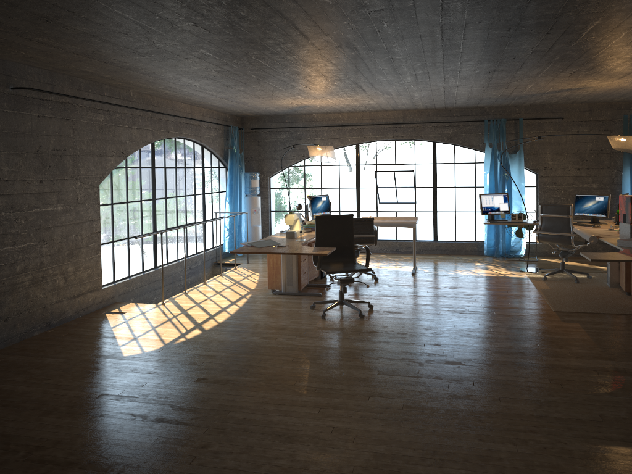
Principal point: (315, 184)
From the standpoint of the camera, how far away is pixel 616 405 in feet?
11.2

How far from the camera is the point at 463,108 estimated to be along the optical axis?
9.31m

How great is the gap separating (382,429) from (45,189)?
3.90m

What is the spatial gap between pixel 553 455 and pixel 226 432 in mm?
1790

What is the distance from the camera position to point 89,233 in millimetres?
5896

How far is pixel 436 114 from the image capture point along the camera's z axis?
30.9 feet

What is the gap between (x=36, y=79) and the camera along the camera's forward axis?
5.15 meters

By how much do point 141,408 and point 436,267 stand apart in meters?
5.58

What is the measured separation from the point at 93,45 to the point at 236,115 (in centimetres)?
558

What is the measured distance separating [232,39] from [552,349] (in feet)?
11.8

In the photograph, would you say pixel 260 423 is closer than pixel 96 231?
Yes

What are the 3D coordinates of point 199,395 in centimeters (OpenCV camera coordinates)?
(-78, 143, 367)

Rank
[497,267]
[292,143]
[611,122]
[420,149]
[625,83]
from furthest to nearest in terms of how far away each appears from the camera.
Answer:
[420,149] > [292,143] > [611,122] > [497,267] > [625,83]

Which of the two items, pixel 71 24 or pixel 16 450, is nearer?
pixel 16 450

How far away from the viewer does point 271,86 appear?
6.51m

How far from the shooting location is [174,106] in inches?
306

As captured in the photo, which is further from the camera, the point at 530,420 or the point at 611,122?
the point at 611,122

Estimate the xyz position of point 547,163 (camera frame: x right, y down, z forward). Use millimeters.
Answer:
(3827, -345, 9021)

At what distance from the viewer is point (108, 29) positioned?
3.83m

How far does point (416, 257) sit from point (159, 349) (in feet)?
17.9

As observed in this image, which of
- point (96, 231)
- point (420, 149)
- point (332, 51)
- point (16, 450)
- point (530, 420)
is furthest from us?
point (420, 149)

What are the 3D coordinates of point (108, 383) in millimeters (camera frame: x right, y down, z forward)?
(-1485, 1431, 3907)

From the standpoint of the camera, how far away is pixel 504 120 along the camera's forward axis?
9.02m
